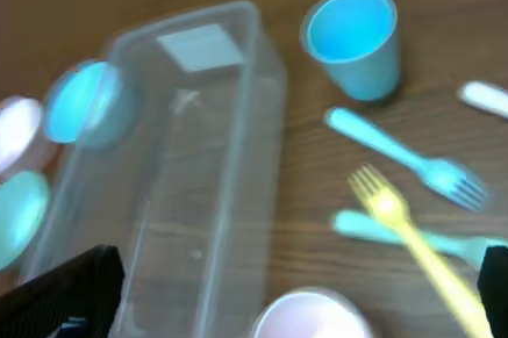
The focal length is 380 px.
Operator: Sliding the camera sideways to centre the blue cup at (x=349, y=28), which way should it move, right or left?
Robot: right
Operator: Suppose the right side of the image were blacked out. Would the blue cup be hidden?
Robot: yes
